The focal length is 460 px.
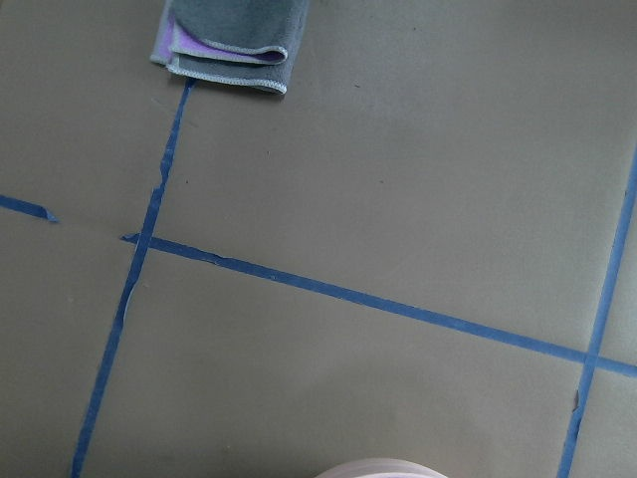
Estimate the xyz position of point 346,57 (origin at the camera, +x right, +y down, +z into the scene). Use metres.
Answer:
(0.024, -0.160, 0.409)

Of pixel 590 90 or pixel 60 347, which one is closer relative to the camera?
pixel 60 347

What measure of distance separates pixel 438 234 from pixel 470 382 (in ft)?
0.432

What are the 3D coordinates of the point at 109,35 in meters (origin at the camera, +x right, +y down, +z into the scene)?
(-0.184, -0.177, 0.402)

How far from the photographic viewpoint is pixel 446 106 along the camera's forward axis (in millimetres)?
410

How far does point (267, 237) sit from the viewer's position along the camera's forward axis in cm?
39.9

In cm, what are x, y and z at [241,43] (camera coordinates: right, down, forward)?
(-6.7, -16.6, 39.4)

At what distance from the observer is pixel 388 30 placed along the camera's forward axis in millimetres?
411

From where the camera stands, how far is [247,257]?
39.8 centimetres

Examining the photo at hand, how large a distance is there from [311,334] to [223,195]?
14.2 cm

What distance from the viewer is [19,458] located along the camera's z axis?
383 mm

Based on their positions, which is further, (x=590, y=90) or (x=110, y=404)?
(x=590, y=90)

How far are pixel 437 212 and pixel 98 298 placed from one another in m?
0.302

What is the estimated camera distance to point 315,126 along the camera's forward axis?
40.5cm

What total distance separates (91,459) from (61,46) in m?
0.355

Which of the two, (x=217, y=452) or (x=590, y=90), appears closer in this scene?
(x=217, y=452)

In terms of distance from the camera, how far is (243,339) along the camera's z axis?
1.294 feet

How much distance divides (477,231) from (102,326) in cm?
33.4

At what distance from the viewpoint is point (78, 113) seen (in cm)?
39.8

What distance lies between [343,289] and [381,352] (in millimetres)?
63

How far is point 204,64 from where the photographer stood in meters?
0.395
